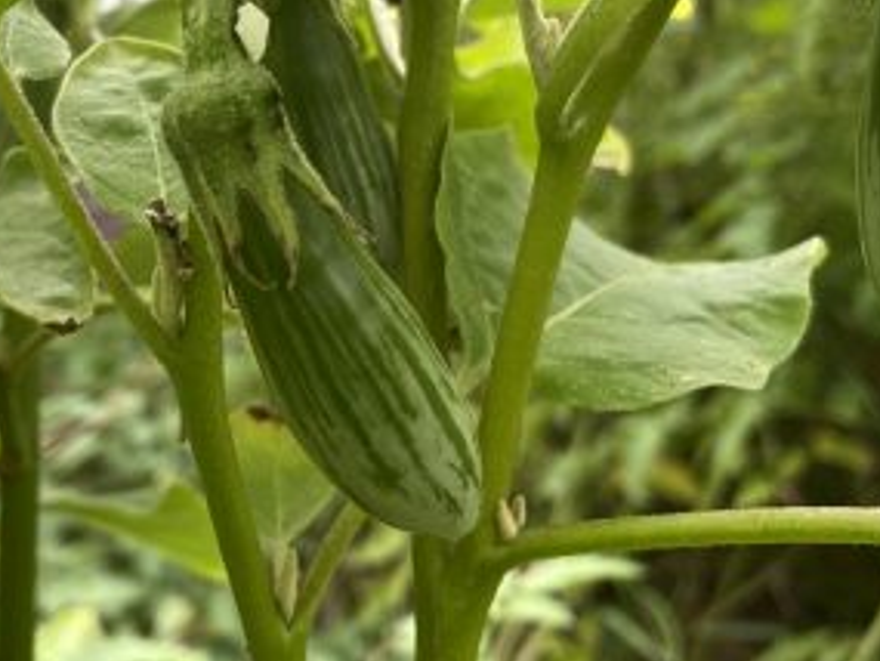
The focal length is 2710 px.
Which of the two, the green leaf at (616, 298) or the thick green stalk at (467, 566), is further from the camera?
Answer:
The green leaf
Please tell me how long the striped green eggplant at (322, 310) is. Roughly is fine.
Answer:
85 mm
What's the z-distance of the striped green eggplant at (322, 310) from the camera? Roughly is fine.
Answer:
434 mm
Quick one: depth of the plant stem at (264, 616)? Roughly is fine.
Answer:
480 mm
